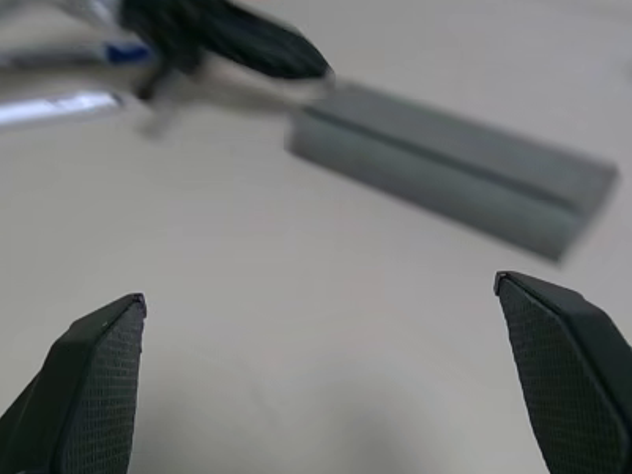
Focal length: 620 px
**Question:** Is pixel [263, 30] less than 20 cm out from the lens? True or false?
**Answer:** False

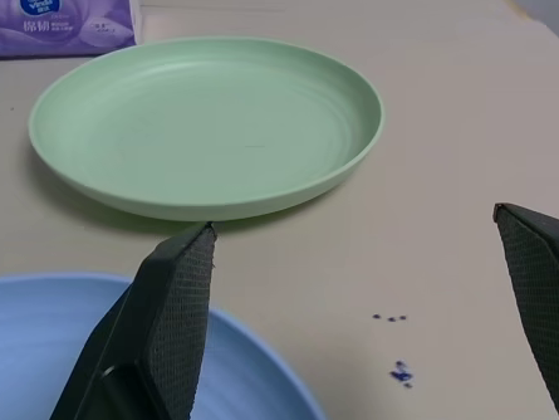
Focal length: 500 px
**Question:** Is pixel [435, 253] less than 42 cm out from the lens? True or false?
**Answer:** True

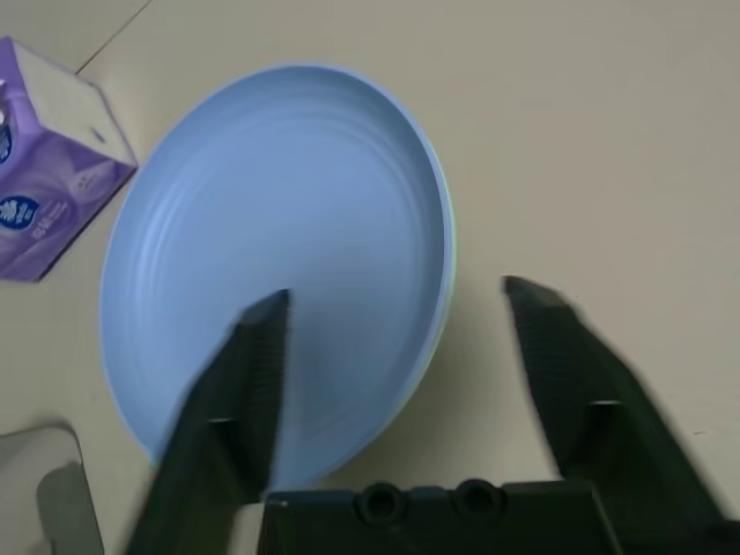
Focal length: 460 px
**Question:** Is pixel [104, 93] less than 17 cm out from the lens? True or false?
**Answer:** False

